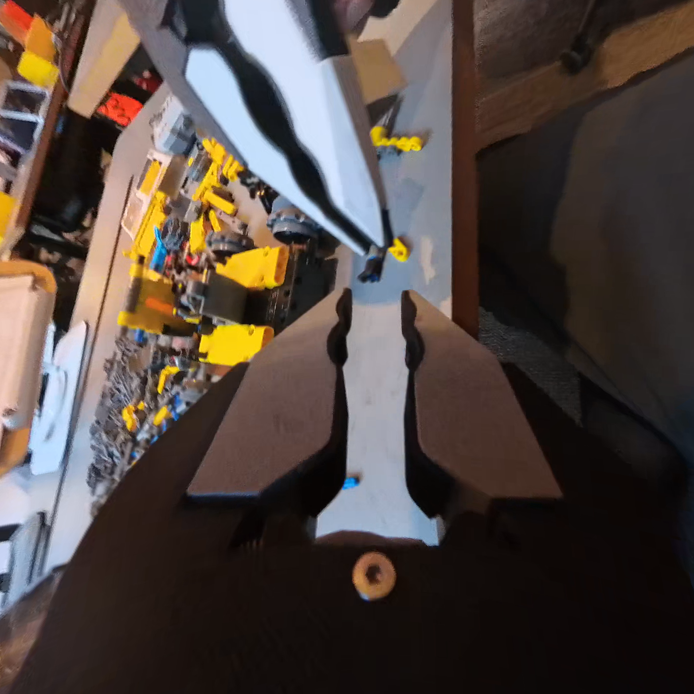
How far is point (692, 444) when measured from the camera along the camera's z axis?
190 mm

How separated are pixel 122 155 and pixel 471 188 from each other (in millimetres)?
755

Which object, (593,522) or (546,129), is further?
(546,129)

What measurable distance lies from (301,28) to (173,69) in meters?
0.076

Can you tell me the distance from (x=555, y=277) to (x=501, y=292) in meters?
0.052

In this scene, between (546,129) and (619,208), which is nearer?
(619,208)

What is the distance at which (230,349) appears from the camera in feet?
0.739

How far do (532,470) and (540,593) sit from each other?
2.3 cm

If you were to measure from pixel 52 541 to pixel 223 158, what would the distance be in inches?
20.93

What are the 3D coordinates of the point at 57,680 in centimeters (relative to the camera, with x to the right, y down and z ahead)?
(-3.5, 4.0, 5.0)

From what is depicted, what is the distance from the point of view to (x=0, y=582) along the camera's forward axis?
5.439 ft

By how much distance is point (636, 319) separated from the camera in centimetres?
19.9

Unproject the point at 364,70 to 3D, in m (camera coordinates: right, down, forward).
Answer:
(0.008, -0.107, 0.131)

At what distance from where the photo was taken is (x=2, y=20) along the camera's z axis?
3477 mm

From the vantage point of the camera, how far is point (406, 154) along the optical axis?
0.676 ft

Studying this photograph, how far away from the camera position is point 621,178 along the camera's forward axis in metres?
0.204

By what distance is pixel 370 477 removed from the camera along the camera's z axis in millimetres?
187

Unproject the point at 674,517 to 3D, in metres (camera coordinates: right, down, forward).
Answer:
(0.217, 0.112, 0.223)

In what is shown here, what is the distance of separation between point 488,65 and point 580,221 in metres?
1.052

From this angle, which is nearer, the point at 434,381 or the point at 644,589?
the point at 644,589

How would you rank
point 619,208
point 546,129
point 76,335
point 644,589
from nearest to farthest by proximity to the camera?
point 644,589 → point 619,208 → point 546,129 → point 76,335

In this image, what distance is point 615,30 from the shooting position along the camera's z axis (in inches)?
28.59

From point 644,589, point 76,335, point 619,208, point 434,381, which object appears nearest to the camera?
point 644,589
